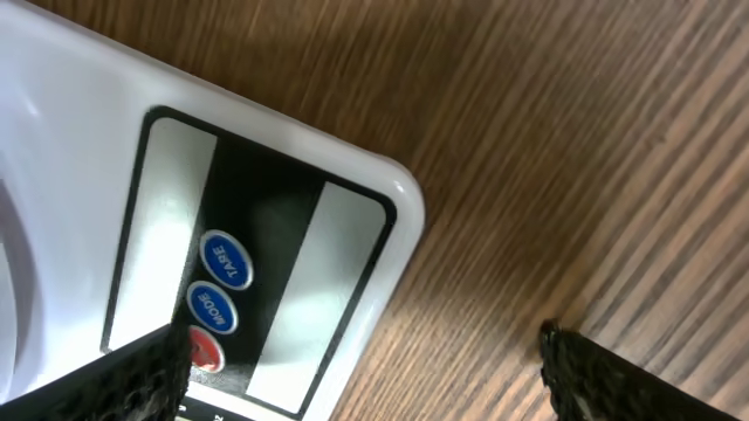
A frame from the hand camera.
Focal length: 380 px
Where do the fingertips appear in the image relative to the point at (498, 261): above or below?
below
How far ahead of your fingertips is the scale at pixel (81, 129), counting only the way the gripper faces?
0.8 centimeters
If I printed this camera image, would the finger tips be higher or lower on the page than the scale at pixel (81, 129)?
lower
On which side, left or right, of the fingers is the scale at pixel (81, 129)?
left
